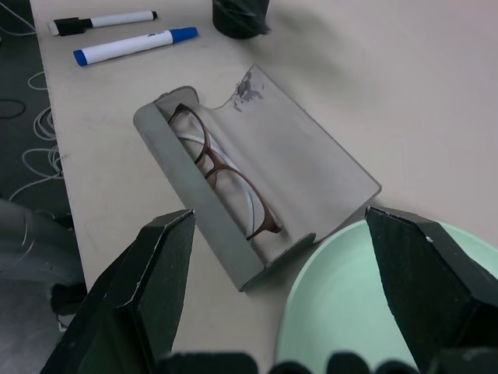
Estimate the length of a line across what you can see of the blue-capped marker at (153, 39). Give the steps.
Real size ≈ 13.5 cm
Opposite edges: (76, 59), (196, 29)
Size in pixels = √((196 - 76)² + (59 - 29)²) = 124 px
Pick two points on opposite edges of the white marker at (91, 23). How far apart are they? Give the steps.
Real size ≈ 11.6 cm
Opposite edges: (49, 28), (156, 16)
Size in pixels = √((156 - 49)² + (28 - 16)²) = 108 px
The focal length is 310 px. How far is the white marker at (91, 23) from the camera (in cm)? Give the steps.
Distance = focal length × real size / size in pixels = 310 × 11.6 / 108 = 33.3 cm
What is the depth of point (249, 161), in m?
0.26
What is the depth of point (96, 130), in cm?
26.0
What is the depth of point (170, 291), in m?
0.08
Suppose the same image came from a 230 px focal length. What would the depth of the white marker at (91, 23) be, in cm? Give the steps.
Distance = focal length × real size / size in pixels = 230 × 11.6 / 108 = 24.7 cm
